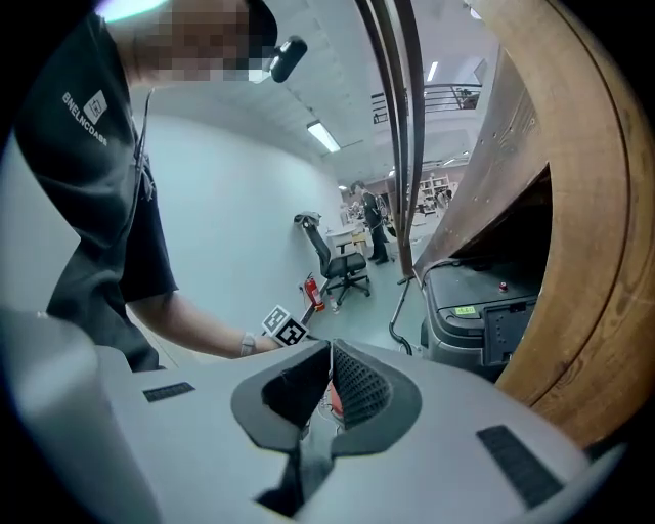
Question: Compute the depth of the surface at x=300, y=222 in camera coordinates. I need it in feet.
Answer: 6

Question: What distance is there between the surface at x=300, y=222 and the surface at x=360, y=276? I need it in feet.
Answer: 4

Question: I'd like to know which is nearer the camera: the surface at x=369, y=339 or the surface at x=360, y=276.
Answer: surface at x=369, y=339

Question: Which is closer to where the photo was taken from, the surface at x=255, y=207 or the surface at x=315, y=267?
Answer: surface at x=255, y=207

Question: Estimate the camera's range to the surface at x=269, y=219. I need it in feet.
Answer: 5

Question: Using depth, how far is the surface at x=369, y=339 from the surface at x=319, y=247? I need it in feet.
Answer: 4

